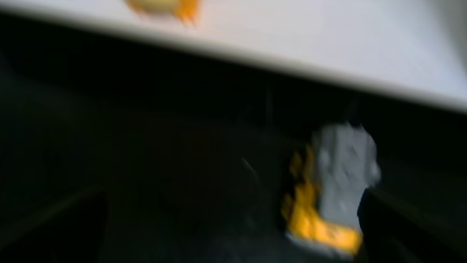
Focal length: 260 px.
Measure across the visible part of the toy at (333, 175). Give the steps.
Physical size ≈ 12.1 cm
Edge pixels: (312, 250), (348, 125)
Apparent size = √((348 - 312)² + (250 - 125)²) = 130 px
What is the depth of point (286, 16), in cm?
22.6
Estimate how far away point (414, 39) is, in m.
0.226
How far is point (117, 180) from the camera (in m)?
0.257
